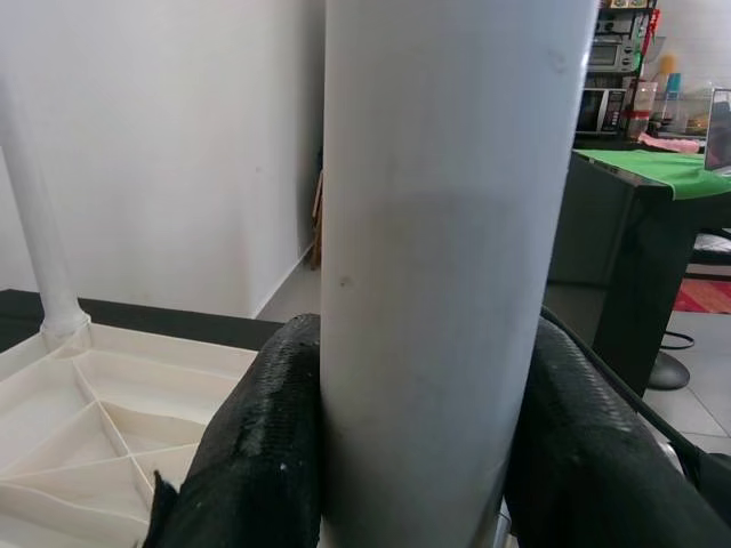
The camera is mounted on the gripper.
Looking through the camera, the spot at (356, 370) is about 6.0cm away.
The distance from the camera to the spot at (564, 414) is 6.0cm.
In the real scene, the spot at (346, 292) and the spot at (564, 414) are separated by 3.2cm, point to point.
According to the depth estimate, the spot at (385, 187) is 5.5cm from the camera.
